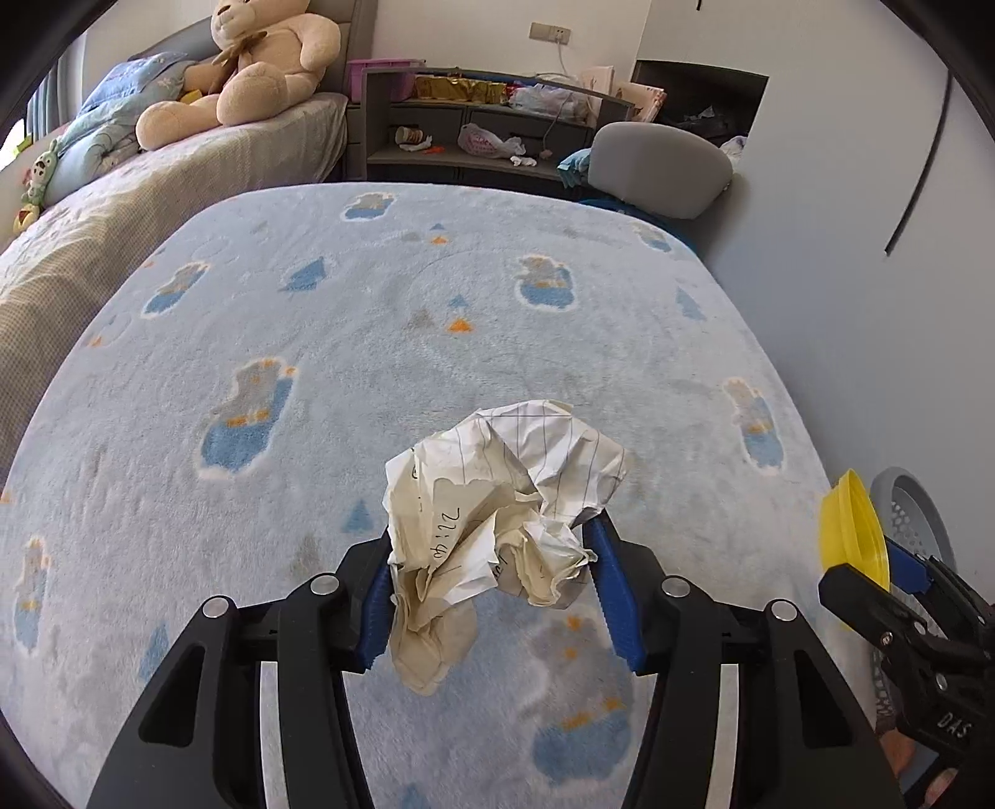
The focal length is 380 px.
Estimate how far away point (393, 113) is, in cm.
101.1
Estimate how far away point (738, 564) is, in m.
0.174
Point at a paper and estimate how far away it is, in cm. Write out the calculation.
Position in the image: (485, 501)
Edge pixels: (430, 436), (538, 605)
Span in pixels = √((538 - 430)² + (605 - 436)²) = 201 px
True span ≈ 5.8 cm
Depth = focal length · true span / span in pixels = 380 · 5.8 / 201 = 11.0 cm
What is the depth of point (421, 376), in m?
0.219
